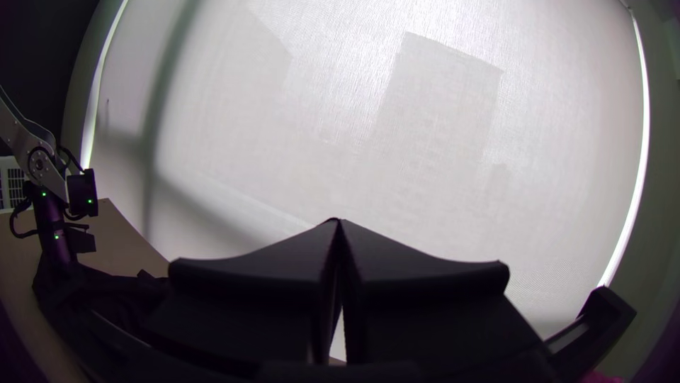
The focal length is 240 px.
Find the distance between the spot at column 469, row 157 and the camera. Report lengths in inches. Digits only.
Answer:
15.2
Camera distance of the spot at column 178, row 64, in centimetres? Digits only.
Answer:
49.2
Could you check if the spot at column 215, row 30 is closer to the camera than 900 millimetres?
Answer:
yes
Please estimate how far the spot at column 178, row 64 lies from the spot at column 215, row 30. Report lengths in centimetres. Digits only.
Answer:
14.0
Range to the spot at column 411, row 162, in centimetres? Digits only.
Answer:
40.8
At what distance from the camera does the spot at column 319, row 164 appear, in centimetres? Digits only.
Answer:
44.0
